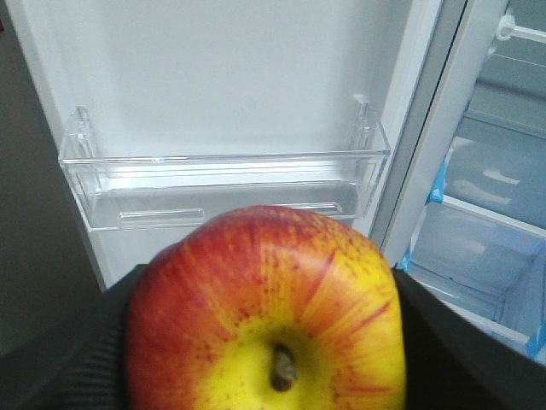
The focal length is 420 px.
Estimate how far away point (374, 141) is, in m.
0.400
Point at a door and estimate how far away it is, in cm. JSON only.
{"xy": [214, 78], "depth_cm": 39.2}
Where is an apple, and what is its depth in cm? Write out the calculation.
Position in the image: (267, 299)
Opposite edges: (130, 307), (399, 307)
Size in the image = 399 − 130 = 269 px
Actual size ≈ 5.9 cm
Distance = focal length × actual size ÷ size in the image = 420 × 5.9 ÷ 269 = 9.2 cm
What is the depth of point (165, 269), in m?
0.091
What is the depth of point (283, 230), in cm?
9.2
